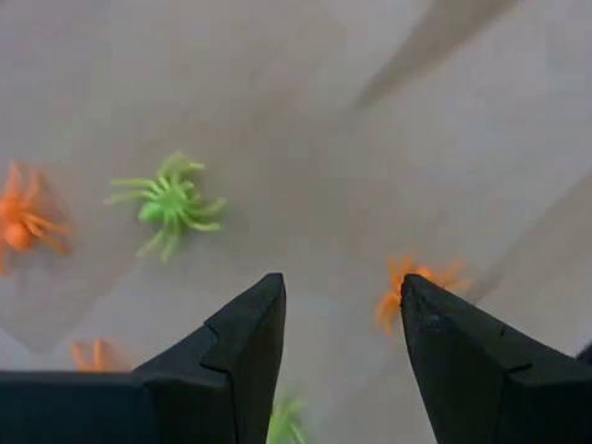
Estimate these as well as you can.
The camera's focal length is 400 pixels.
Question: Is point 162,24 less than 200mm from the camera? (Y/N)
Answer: Y

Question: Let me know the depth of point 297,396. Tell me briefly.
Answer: Roughly 142mm from the viewpoint.

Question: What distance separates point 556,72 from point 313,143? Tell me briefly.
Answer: About 81mm, straight-line.

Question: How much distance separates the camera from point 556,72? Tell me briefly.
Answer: 124mm from the camera.

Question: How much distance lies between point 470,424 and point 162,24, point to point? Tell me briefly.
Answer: Around 127mm.

